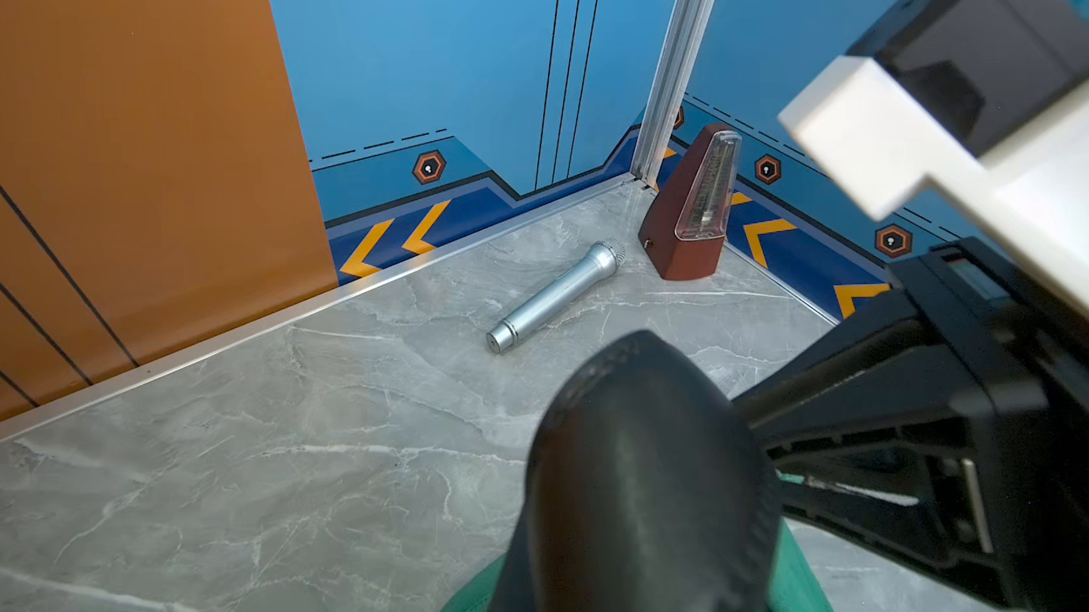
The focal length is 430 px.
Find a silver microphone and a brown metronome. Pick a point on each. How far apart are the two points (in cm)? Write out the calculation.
Silver microphone: at (597, 266), depth ≈ 58.3 cm
Brown metronome: at (684, 229), depth ≈ 60.8 cm
Difference across the image ≈ 13.3 cm
Depth difference = 60.8 - 58.3 = 2.5 cm
Distance = √(difference across the image² + depth difference²) = √(13.3² + 2.5²) = 13.5 cm
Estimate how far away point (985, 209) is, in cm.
9.0
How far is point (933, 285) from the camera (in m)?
0.137
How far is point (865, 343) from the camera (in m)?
0.136
